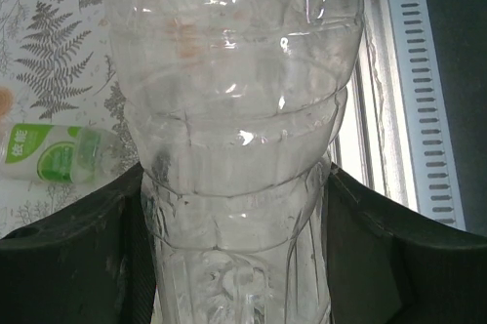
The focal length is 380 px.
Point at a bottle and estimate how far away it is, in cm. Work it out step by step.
Pixel: (24, 151)
Opposite edges: (40, 179), (44, 124)
Size in pixels = sqrt((44 - 40)^2 + (179 - 124)^2) = 55 px
Physical size: about 5.5 cm
Distance from the camera = focal length * physical size / size in pixels = 380 * 5.5 / 55 = 38.0 cm
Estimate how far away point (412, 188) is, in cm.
37.5
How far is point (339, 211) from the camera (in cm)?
10.0
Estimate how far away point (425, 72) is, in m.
0.402
